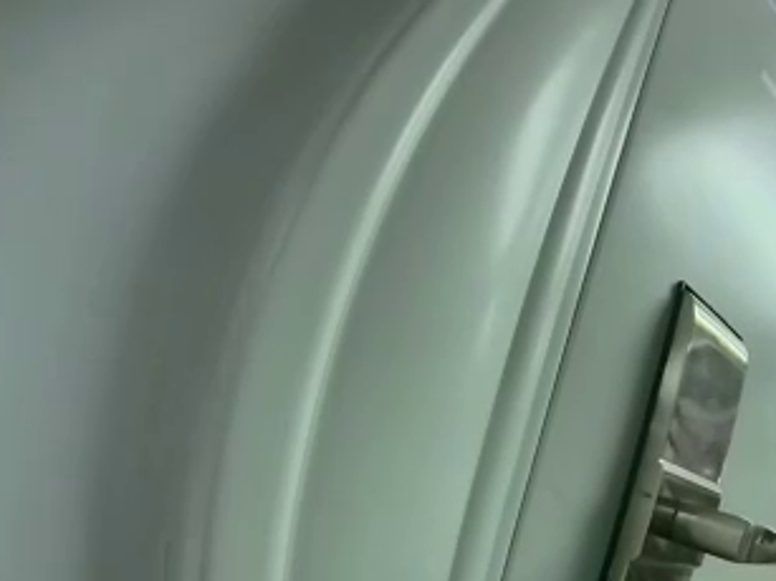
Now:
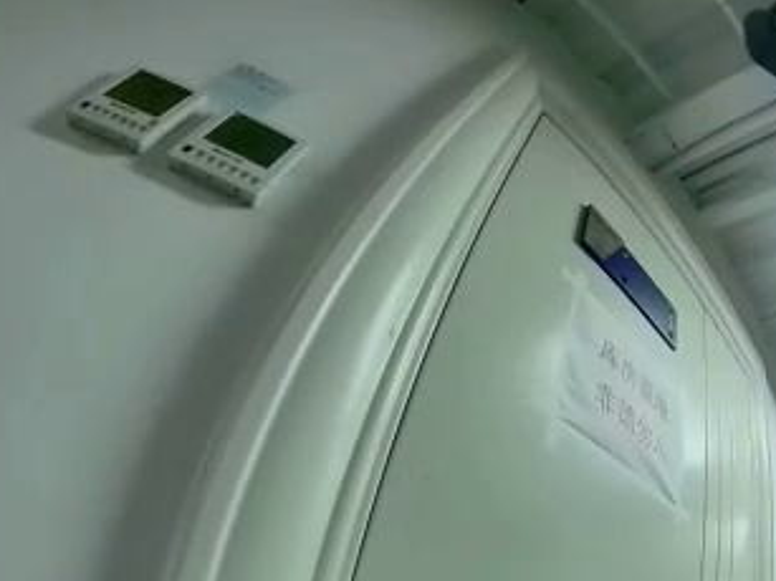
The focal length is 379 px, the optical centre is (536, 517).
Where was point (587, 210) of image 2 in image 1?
out of view
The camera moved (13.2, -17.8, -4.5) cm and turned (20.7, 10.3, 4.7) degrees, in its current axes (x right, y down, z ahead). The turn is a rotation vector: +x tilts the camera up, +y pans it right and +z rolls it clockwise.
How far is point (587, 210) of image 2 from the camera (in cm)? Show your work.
Match in image 1: out of view, so can't triangulate
Estimated depth: about 51.6 cm
